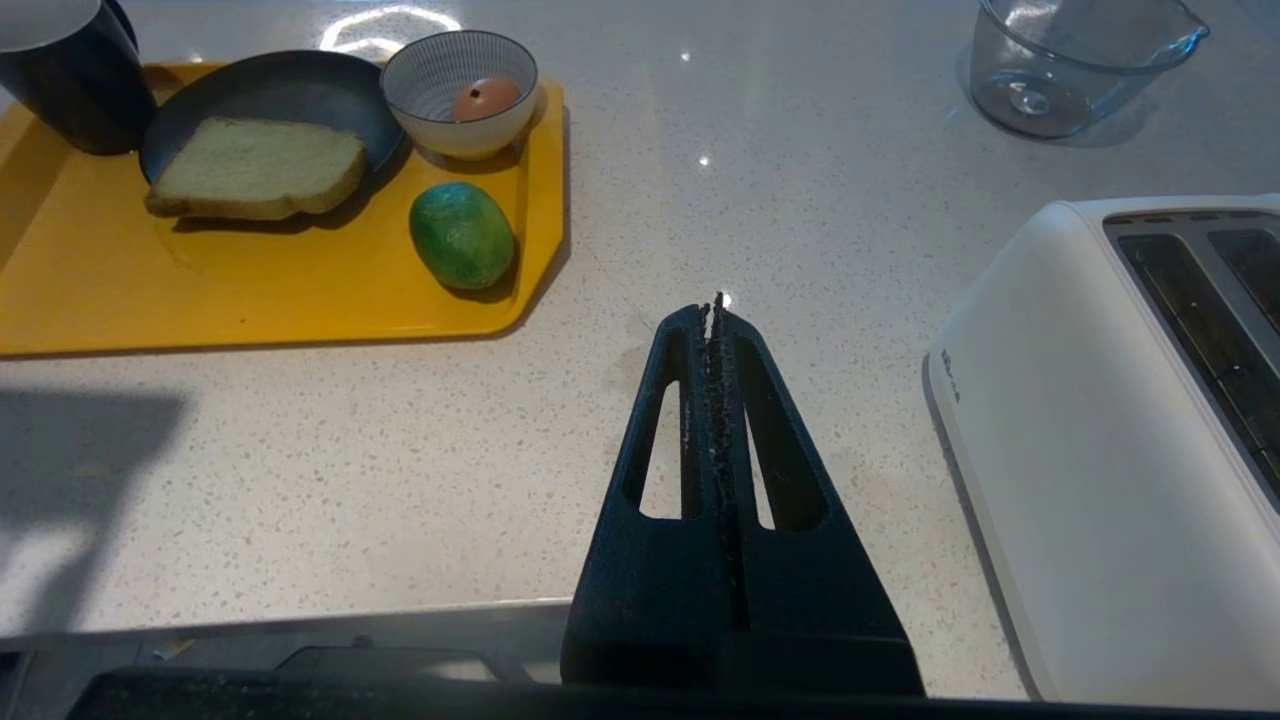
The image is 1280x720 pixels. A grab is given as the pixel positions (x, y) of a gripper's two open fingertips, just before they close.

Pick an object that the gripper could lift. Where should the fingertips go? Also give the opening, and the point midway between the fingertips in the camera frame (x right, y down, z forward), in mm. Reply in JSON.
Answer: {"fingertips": [[401, 261], [525, 230]], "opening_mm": 83, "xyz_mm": [-118, -78, 420]}

